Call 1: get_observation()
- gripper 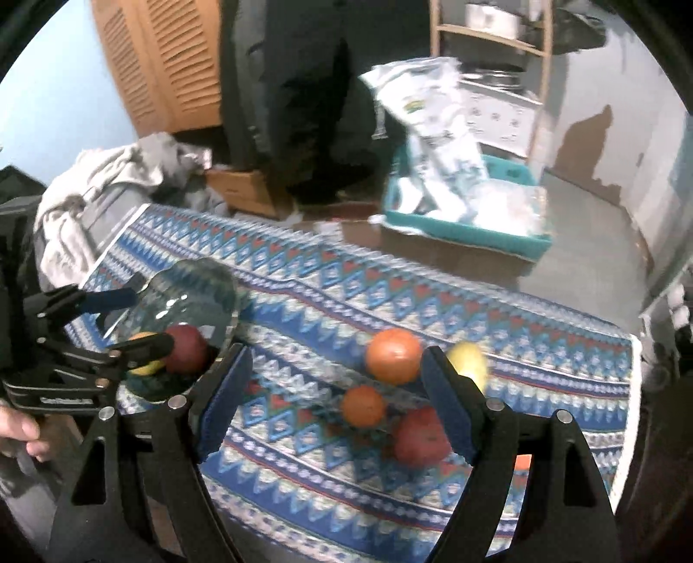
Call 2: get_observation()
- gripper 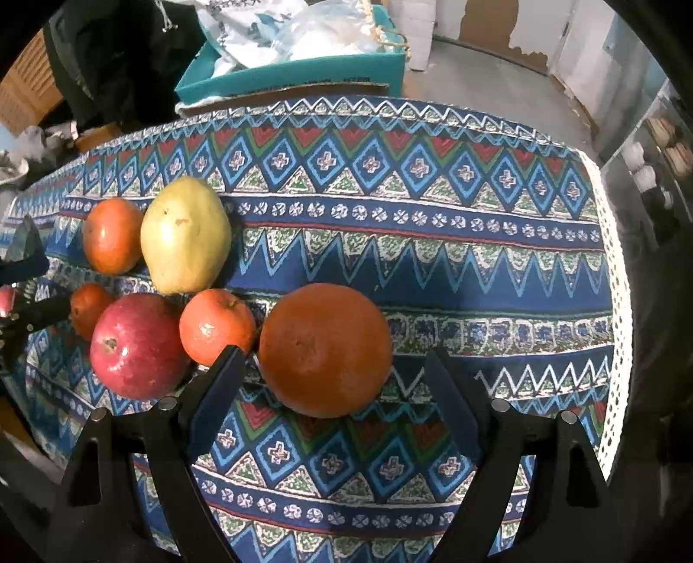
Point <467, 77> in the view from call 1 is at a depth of 50.5 cm.
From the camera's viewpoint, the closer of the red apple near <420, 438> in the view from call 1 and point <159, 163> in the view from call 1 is the red apple near <420, 438> in the view from call 1.
